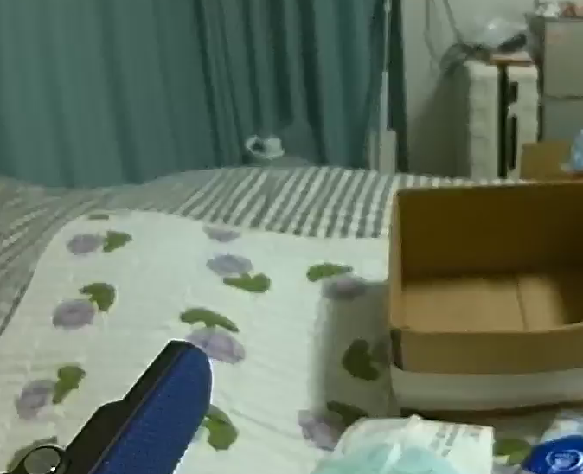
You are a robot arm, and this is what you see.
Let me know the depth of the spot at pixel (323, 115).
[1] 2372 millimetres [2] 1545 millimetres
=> 1
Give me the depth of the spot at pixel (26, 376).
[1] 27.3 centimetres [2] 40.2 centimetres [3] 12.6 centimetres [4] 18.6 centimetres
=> 2
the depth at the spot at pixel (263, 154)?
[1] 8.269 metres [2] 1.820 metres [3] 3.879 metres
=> 2
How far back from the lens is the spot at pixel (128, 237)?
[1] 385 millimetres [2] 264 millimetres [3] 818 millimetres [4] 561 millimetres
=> 4
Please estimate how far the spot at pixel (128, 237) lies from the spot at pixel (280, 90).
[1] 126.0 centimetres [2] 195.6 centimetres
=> 2
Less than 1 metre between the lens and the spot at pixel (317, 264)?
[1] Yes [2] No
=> 1
